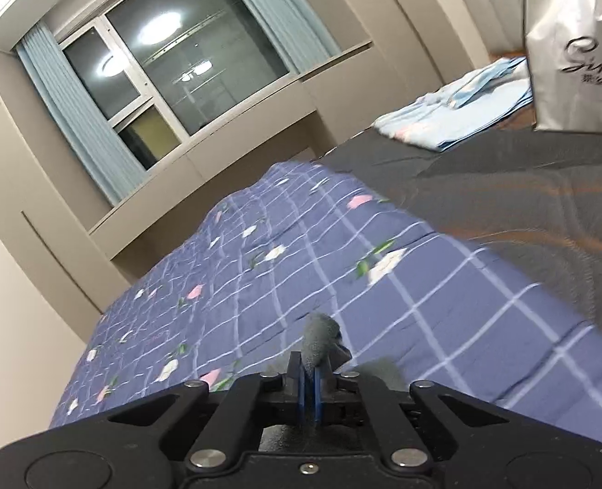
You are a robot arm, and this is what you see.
The depth gap between the spot at pixel <52, 463> and the farther spot at pixel <581, 158> is 31 cm.
From where the picture was taken, the spot at pixel <450, 17> is about 154 cm away.
From the lens, the spot at pixel <531, 208> is about 35 cm away.
The distance of the spot at pixel <450, 17> from the spot at pixel <531, 208> is about 185 cm.
Going straight from the spot at pixel <581, 158> to the spot at pixel <564, 103> covers 11 cm.
From where the picture was taken, the spot at pixel <275, 183> is about 105 cm away.
The estimated depth of the spot at pixel <335, 308> from the camera is 35 cm.
Straight-line distance, the spot at pixel <52, 463> to the spot at pixel <335, 308>: 33 cm.
